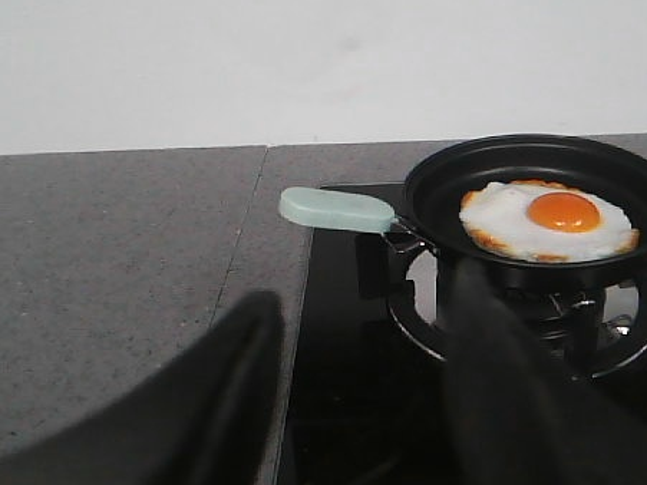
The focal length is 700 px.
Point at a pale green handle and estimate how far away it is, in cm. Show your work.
Location: (319, 208)
Endpoints: (280, 203), (394, 218)
Apparent span = √((394 − 280)² + (218 − 203)²) = 115 px
Real span ≈ 6.3 cm
Distance from the camera = focal length × real span ÷ apparent span = 700 × 6.3 ÷ 115 = 38.3 cm
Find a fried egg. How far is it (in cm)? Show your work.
Location: (532, 220)
Endpoints: (462, 220), (629, 220)
Apparent span = 629 − 462 = 167 px
Real span ≈ 10.0 cm
Distance from the camera = focal length × real span ÷ apparent span = 700 × 10.0 ÷ 167 = 41.9 cm
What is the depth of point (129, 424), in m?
0.075
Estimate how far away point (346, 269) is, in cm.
51.8
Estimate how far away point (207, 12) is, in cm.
65.8
